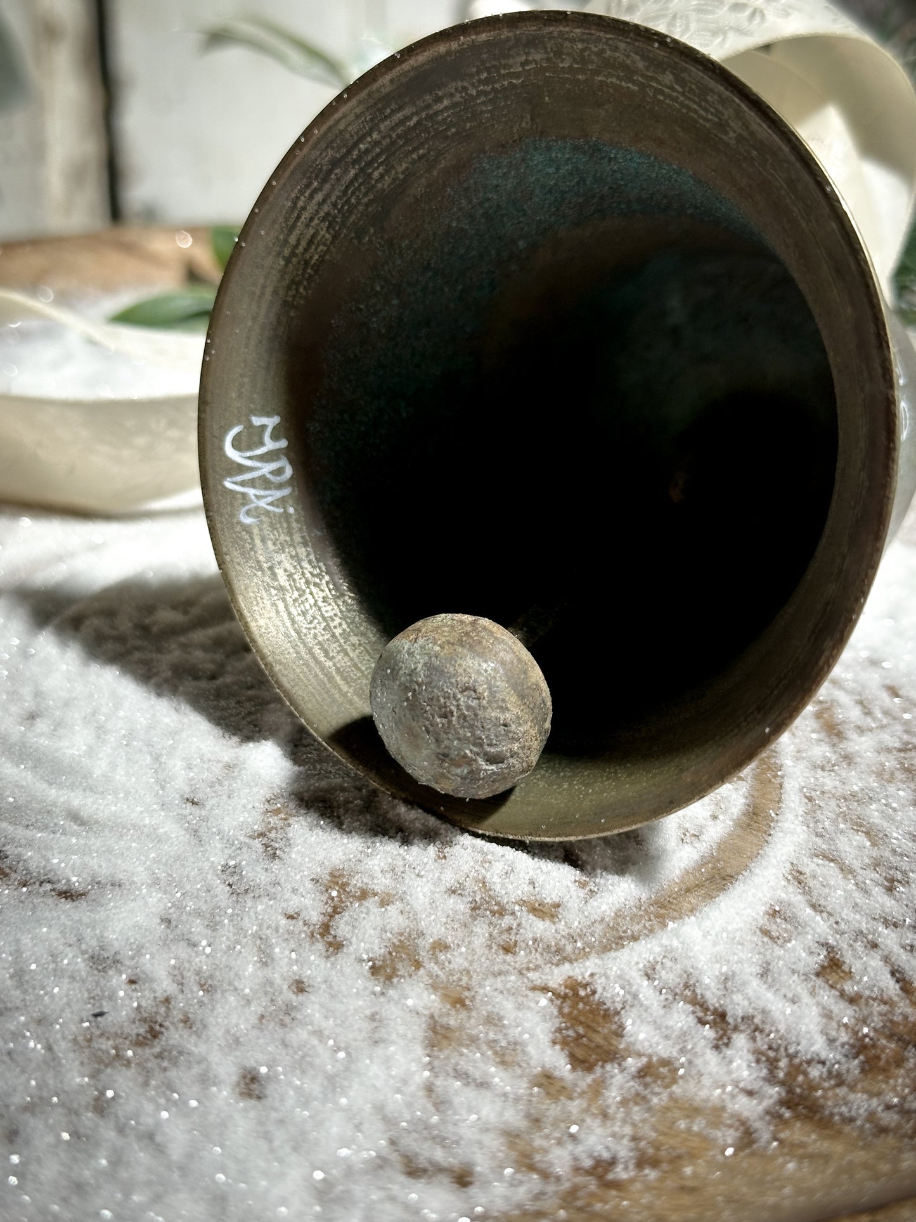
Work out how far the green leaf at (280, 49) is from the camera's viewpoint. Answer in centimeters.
36.9 cm
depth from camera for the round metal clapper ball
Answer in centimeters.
15.3 cm
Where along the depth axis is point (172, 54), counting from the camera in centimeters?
39.6 cm
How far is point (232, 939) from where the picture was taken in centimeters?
15.4 cm
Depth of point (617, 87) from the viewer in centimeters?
14.7 cm
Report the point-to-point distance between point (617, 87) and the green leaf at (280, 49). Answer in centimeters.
24.1 cm
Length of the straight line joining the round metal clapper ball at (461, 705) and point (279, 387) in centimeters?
3.9 cm
